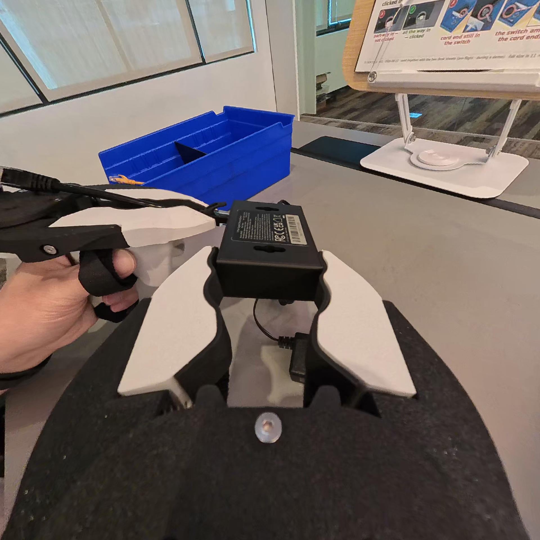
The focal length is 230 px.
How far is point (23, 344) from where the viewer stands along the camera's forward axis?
0.161 m

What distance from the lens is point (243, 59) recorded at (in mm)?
2658

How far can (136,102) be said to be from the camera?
220.6cm

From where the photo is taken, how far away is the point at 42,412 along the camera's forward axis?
0.210 metres

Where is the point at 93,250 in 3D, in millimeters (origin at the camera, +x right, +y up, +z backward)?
(-110, 12, -141)

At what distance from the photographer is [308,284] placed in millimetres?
117

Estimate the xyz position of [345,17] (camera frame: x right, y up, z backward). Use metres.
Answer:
(1.137, 3.787, -3.399)

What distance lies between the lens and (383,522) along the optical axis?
3.7 centimetres

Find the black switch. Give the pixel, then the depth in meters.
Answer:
(269, 251), 0.123 meters

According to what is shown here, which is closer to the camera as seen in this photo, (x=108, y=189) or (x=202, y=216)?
(x=202, y=216)

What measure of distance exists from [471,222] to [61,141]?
290.5 centimetres

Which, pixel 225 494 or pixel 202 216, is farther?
pixel 202 216

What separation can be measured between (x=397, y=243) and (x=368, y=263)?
54 millimetres

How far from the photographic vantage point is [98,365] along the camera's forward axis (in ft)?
0.209

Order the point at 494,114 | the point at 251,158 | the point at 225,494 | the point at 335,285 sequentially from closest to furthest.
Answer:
the point at 225,494, the point at 335,285, the point at 251,158, the point at 494,114

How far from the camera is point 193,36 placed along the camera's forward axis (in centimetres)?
230.8

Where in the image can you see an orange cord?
(125, 179)

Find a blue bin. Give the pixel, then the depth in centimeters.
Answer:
[233,172], 36.1 centimeters

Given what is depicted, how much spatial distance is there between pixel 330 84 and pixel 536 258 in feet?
15.045

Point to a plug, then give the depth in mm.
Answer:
(298, 359), 194 mm

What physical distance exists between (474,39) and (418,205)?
184 millimetres
